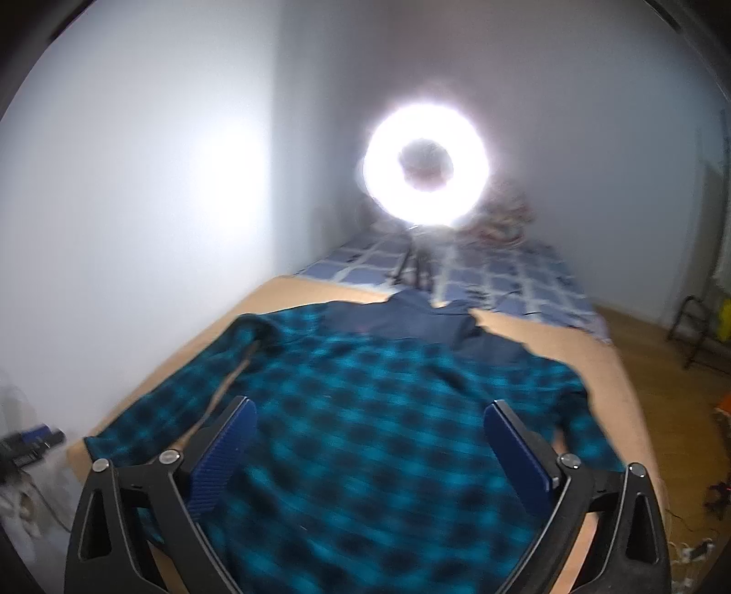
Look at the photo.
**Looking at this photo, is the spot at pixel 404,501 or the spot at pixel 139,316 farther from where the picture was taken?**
spot at pixel 139,316

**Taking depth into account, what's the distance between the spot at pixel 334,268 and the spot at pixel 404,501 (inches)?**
29.1

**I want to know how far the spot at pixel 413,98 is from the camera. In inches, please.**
50.2

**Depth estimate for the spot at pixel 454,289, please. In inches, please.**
31.1

